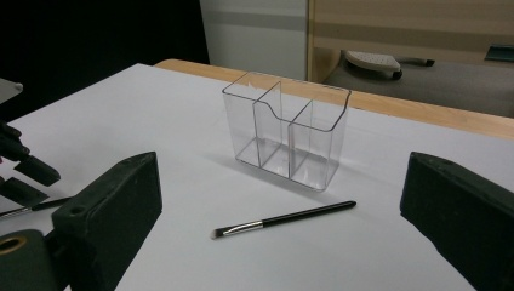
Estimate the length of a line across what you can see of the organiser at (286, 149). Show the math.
Real size ≈ 11.2 cm
Opposite edges: (272, 173), (290, 80)
Apparent size = √((290 − 272)² + (173 − 80)²) = 95 px
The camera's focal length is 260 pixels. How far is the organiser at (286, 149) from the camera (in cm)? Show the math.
Distance = focal length × real size ÷ apparent size = 260 × 11.2 ÷ 95 = 30.7 cm
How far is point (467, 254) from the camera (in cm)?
7.0
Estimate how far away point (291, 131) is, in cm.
26.8
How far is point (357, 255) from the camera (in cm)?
23.7
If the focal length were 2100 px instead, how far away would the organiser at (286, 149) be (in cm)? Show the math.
Distance = focal length × real size ÷ apparent size = 2100 × 11.2 ÷ 95 = 247.6 cm
